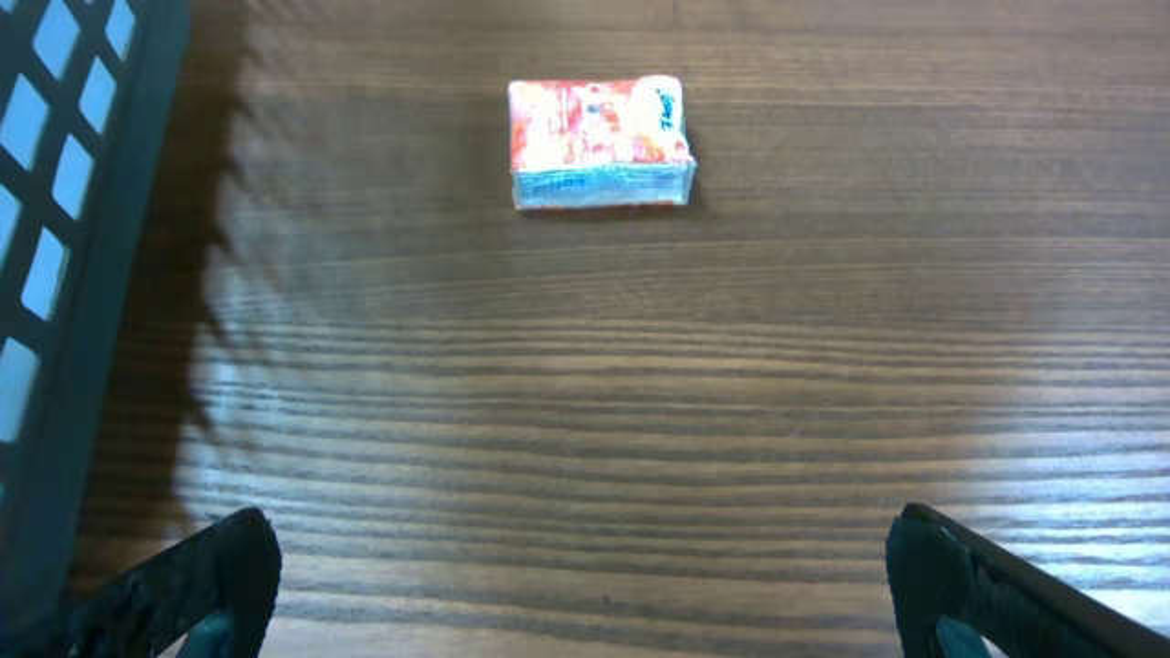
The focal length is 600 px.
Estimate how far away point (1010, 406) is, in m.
0.226
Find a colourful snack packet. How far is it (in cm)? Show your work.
Location: (598, 130)
Edges: (512, 145), (686, 139)
Size in the image = √((686 - 512)² + (145 - 139)²) = 174 px
True size ≈ 6.9 cm
Distance from the camera = focal length · true size / size in the image = 600 · 6.9 / 174 = 23.8 cm
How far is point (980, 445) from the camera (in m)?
0.219
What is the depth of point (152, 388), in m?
0.216
